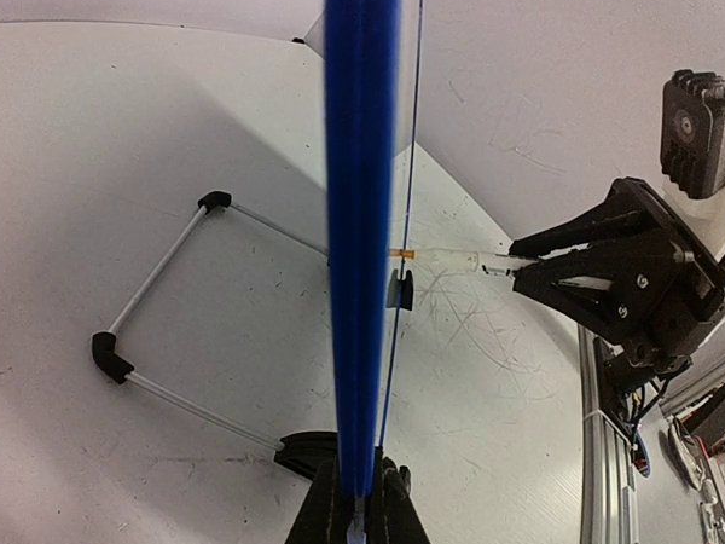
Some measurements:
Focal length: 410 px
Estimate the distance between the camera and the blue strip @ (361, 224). 39mm
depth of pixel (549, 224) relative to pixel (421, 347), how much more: 350mm
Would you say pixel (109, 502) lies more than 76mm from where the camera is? Yes
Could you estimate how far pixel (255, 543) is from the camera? 154mm
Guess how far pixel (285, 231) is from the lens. 311mm
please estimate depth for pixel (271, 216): 310mm
